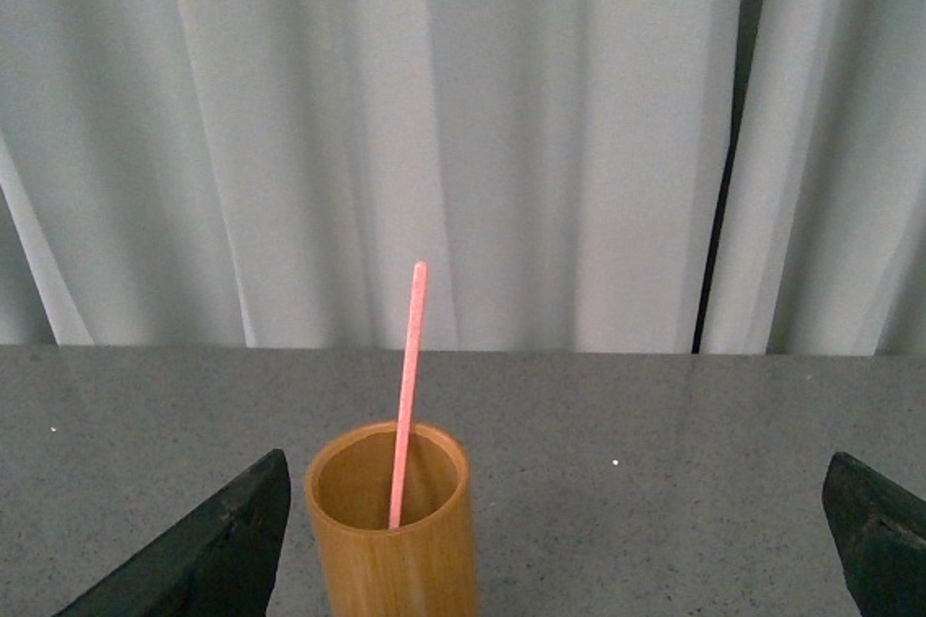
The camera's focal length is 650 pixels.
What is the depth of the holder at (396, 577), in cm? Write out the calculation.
Real size ≈ 7.6 cm
Edges: (321, 565), (475, 556)
Size in the image = sqrt((475 - 321)^2 + (565 - 556)^2) = 154 px
Distance = focal length * real size / size in the image = 650 * 7.6 / 154 = 32.1 cm
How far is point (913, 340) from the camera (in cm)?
67.9
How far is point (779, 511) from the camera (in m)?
0.47
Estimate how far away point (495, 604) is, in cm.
40.4
